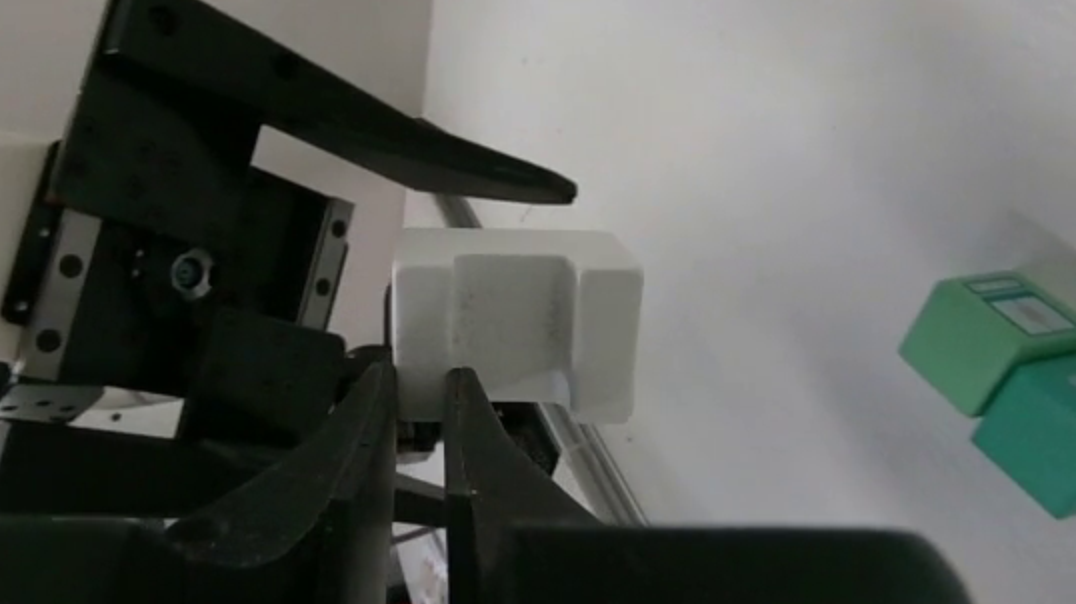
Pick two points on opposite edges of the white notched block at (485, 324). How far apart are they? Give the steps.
True size ≈ 4.4 cm
Edges: (392, 323), (636, 328)
Size in pixels = sqrt((636 - 392)^2 + (328 - 323)^2) = 244 px
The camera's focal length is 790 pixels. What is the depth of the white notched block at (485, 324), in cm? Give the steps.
Distance = focal length * true size / size in pixels = 790 * 4.4 / 244 = 14.2 cm
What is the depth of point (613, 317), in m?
0.142
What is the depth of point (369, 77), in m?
0.762
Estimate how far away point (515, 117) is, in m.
0.583
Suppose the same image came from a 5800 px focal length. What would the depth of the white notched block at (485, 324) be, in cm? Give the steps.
Distance = focal length * true size / size in pixels = 5800 * 4.4 / 244 = 104.6 cm
